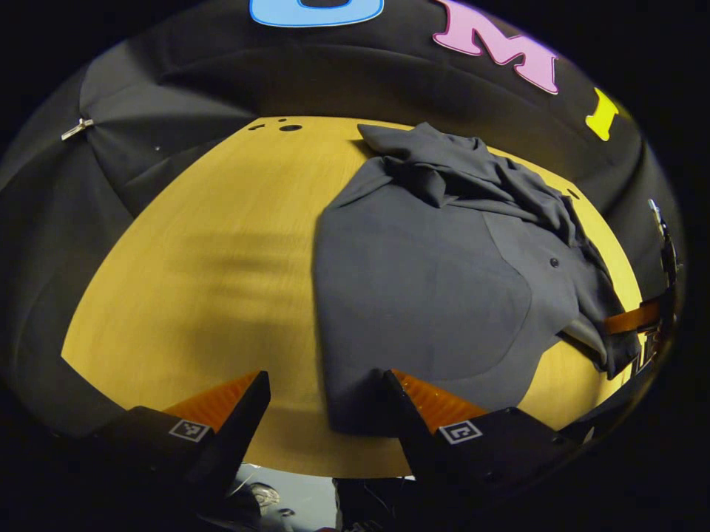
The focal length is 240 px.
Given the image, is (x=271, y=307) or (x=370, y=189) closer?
(x=271, y=307)

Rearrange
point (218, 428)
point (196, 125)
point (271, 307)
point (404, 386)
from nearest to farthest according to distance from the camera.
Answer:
point (218, 428)
point (404, 386)
point (271, 307)
point (196, 125)

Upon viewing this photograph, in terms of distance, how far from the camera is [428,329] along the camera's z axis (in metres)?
0.17

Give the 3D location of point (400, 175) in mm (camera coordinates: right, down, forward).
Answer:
(62, -134, 287)

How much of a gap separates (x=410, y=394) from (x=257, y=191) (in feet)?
0.97

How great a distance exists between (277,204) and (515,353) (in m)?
0.30

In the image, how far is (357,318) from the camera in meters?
0.17

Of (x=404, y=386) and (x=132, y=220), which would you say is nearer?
(x=404, y=386)

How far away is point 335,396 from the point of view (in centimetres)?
13.5

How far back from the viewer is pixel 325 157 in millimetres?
347

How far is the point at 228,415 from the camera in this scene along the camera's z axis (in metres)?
0.07

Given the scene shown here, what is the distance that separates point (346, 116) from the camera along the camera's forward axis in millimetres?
520

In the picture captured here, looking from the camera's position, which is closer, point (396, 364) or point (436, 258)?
point (396, 364)

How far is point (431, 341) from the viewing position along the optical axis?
0.16 m

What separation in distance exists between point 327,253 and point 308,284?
3.9cm

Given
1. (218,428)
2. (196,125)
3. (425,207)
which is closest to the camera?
(218,428)

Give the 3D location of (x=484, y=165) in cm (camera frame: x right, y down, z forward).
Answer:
(16.4, -14.1, 23.8)

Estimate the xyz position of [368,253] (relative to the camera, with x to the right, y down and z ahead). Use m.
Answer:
(0.013, -0.013, 0.215)

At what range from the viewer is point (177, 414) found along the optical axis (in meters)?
0.06

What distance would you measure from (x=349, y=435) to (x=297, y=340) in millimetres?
88

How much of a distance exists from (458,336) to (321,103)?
64.1 centimetres

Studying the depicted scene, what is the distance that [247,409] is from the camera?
85 mm

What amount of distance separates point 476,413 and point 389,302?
118mm
